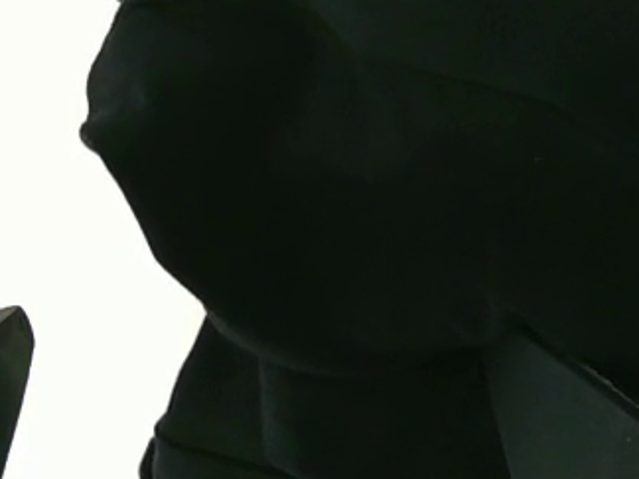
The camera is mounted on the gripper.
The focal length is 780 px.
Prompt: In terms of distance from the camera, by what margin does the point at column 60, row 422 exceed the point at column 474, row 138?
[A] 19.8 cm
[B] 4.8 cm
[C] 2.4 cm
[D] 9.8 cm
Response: A

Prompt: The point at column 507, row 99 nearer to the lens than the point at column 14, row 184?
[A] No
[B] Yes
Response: B

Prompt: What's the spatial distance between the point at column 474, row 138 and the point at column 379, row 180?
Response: 1.6 cm

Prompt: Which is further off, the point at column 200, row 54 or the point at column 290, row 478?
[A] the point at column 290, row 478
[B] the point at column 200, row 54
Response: A

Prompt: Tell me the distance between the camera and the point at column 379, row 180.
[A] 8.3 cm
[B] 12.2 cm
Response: B

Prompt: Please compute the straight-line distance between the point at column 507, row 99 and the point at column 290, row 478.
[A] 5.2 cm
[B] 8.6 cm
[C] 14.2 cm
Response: B

